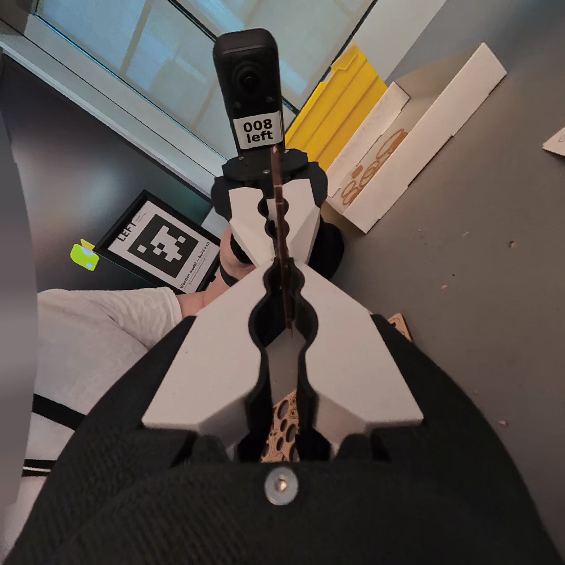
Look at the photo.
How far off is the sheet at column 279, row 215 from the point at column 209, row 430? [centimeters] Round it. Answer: 9 cm
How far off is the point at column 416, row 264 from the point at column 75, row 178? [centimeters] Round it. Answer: 165 cm
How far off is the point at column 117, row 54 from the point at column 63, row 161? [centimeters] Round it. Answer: 172 cm
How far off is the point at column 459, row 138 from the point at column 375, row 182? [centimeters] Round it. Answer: 7 cm
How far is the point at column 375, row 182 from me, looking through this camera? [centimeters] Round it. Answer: 27 cm
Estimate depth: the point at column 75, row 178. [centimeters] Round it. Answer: 137 cm
